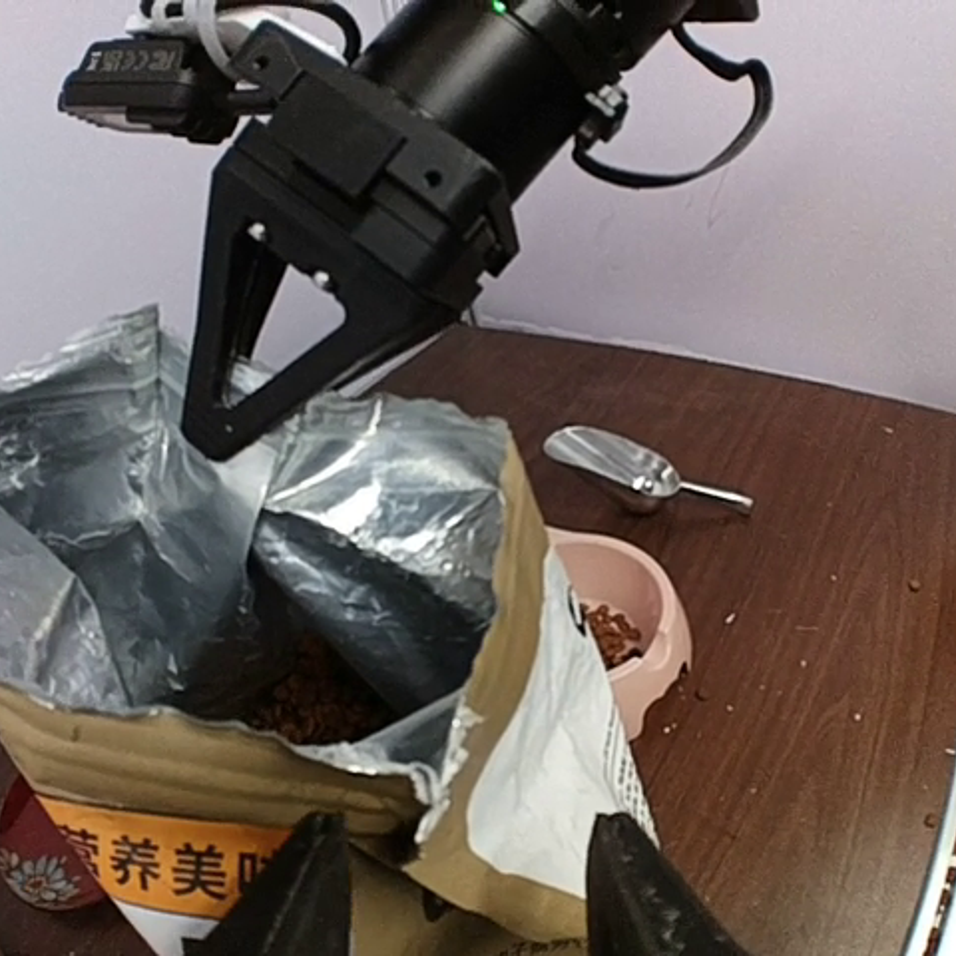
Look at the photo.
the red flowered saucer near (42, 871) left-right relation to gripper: left
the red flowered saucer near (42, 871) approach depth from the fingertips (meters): 0.152
